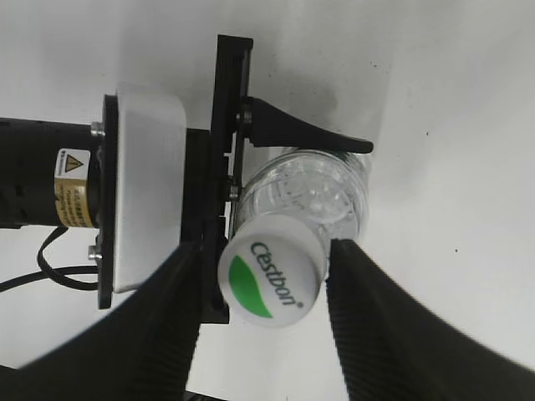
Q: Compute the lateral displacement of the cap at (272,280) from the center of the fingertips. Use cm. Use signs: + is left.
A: -0.2
